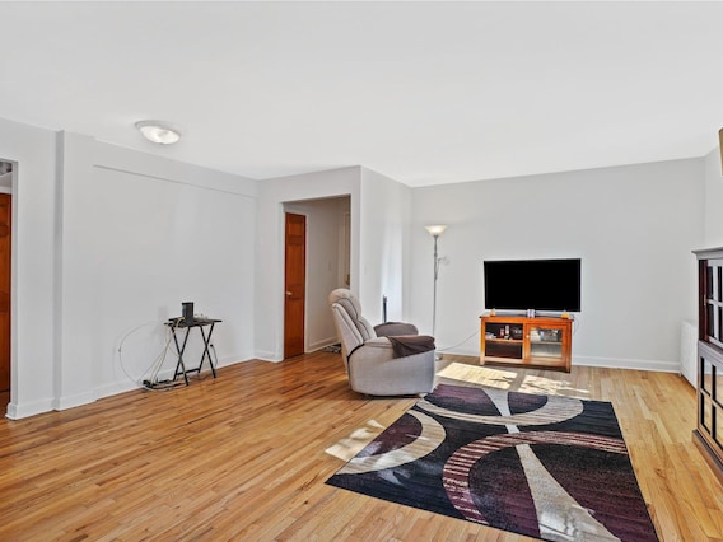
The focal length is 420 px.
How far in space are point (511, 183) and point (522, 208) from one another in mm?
374

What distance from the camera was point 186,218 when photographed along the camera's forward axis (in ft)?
16.3

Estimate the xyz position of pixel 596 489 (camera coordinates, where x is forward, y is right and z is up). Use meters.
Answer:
(2.36, 1.33, -1.23)

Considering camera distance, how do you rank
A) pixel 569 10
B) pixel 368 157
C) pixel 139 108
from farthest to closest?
1. pixel 368 157
2. pixel 139 108
3. pixel 569 10

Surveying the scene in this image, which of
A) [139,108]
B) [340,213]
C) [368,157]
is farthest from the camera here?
[340,213]

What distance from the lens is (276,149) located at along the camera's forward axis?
14.2ft

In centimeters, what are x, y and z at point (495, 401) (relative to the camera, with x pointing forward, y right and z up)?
(393, 126, -123)

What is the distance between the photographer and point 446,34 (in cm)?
223

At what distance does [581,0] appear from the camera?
1943mm

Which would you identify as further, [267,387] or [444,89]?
[267,387]

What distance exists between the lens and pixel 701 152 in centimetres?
455

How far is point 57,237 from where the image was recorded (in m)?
3.77

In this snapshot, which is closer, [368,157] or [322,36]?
[322,36]

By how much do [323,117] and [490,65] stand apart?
4.61ft

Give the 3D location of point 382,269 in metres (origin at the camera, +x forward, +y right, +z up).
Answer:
(5.57, 0.28, 0.02)

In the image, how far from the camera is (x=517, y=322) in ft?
17.2

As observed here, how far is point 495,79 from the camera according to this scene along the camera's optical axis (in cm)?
274

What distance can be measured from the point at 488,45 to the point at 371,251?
3.15 m

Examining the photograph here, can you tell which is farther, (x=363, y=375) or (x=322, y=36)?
(x=363, y=375)

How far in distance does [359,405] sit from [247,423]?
1.01 metres

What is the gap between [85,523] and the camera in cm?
209

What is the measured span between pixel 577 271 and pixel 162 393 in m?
4.94

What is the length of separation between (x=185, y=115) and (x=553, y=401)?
4.11 metres
